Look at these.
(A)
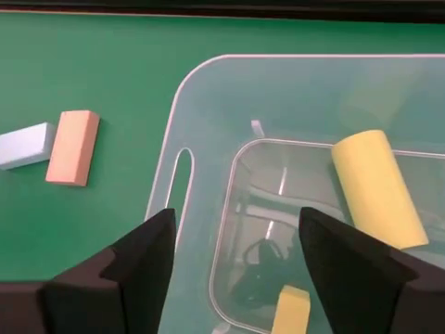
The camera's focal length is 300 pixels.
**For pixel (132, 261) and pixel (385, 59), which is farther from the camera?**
pixel (385, 59)

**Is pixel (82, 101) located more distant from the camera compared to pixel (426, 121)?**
yes

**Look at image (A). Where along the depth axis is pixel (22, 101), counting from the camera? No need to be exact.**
284 mm

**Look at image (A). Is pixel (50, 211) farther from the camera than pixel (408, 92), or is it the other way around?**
pixel (50, 211)

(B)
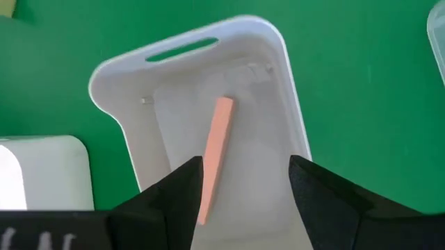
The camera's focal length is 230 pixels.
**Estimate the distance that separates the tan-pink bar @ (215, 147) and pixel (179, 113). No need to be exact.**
53 mm

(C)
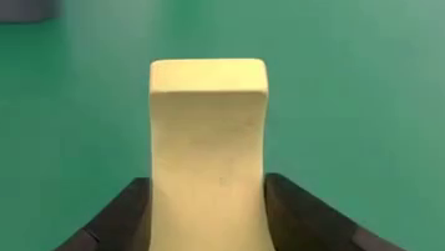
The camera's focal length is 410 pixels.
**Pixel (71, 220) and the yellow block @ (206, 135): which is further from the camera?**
pixel (71, 220)

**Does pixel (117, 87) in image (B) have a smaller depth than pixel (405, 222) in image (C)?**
yes

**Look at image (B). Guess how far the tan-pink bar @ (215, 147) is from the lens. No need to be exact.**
209 mm

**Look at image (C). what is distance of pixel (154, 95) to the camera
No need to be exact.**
93 mm

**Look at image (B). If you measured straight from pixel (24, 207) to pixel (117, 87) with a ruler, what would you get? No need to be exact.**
124 mm

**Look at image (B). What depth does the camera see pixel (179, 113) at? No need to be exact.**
229 mm

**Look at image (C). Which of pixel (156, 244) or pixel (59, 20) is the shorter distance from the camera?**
pixel (156, 244)

